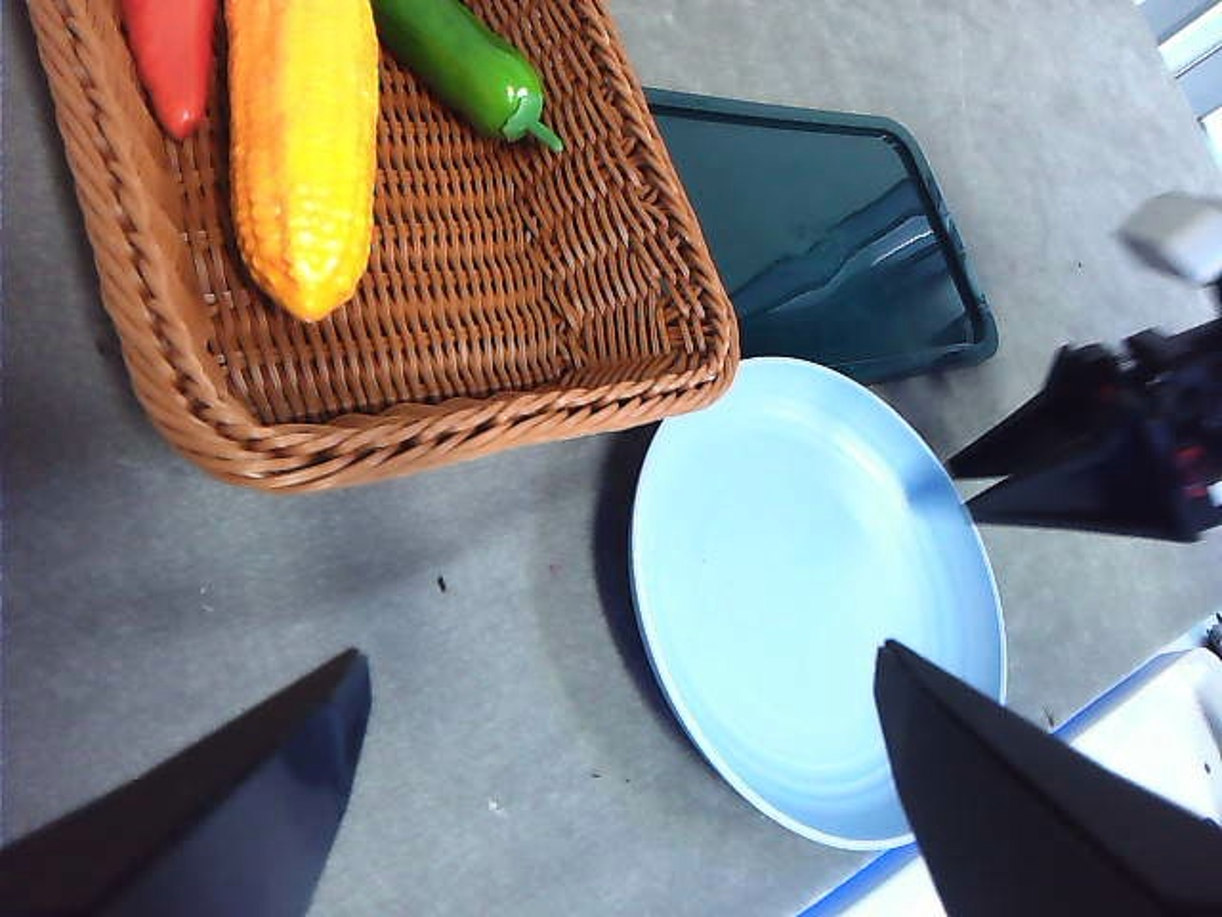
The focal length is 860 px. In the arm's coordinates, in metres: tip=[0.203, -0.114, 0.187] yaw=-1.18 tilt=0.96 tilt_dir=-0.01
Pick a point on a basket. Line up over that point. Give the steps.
Basket: pixel (459, 371)
Where the gripper would land: (348, 809)
Error right in the image ≈ 0.014 m
Error up in the image ≈ 0.146 m
Image right, in the arm's axes = (cos(yaw), sin(yaw)) = (cos(-1.18), sin(-1.18)) = (0.381, -0.925)
Image up, in the arm's axes = (-sin(yaw), cos(yaw)) = (0.925, 0.381)
Move = error right · image right + error up · image up = 0.014 · (0.381, -0.925) + 0.146 · (0.925, 0.381) = (0.140, 0.043) m
New position = tip + move = (0.203, -0.114) + (0.140, 0.043) = (0.343, -0.071) m
Distance to move = √(0.140² + 0.043²) = 0.146 m
Lined up before moving (within 0.02 m)? 0.146 ≥ 0.02, so no
